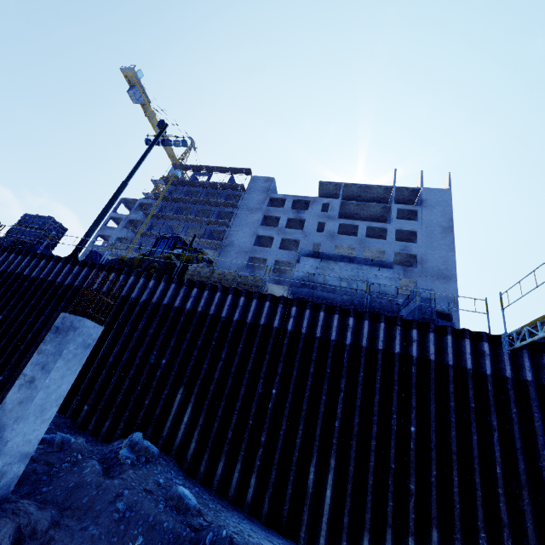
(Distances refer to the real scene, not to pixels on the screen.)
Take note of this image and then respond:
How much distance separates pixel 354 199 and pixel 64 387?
48.5 m

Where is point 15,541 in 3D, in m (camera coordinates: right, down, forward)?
(-3.96, 4.15, 4.21)

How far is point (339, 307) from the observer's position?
31.4 feet

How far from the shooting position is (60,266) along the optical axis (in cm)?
1246

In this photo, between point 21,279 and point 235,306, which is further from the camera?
point 21,279

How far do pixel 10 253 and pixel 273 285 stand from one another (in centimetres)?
2888

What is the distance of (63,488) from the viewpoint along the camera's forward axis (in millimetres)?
5555

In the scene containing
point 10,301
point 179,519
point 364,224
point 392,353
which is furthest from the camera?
point 364,224

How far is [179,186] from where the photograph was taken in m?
50.3

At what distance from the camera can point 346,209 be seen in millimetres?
44750

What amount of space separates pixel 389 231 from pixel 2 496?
4182cm

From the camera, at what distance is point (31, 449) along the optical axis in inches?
196

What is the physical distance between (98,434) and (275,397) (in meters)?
5.84

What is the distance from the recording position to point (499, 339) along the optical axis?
8383 millimetres

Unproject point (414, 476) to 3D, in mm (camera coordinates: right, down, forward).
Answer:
(3654, 5257, 7023)

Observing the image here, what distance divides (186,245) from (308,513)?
14230 millimetres

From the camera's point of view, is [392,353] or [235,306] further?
[235,306]

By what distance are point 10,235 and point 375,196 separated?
45.6 meters

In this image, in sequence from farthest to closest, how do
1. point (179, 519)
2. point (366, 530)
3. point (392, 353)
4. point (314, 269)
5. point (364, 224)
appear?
1. point (364, 224)
2. point (314, 269)
3. point (392, 353)
4. point (366, 530)
5. point (179, 519)

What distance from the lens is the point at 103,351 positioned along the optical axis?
10.0 metres

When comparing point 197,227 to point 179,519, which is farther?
point 197,227

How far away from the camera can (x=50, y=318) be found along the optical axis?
1124cm

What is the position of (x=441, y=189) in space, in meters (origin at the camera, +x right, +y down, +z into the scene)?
(25.82, -12.68, 41.62)
